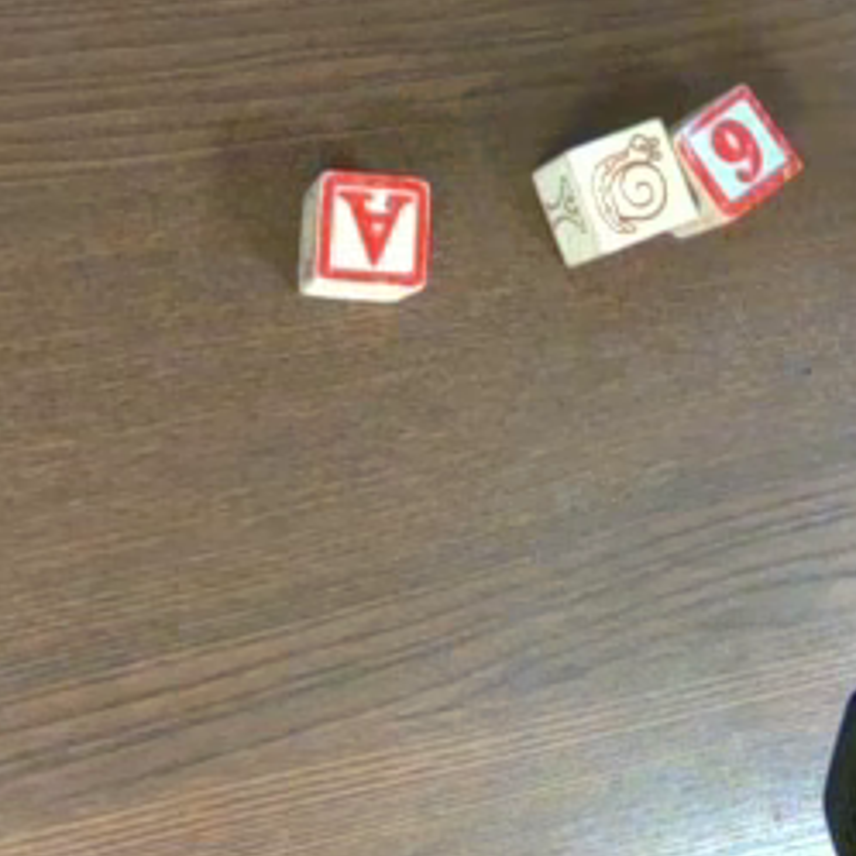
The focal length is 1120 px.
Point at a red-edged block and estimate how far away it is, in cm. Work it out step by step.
Location: (369, 211)
Endpoints: (361, 300), (370, 177)
Size in pixels = √((370 - 361)² + (300 - 177)²) = 123 px
Actual size ≈ 3.3 cm
Distance = focal length × actual size / size in pixels = 1120 × 3.3 / 123 = 30.0 cm
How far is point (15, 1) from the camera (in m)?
0.317
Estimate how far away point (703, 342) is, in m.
0.341
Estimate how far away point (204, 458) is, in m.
0.316
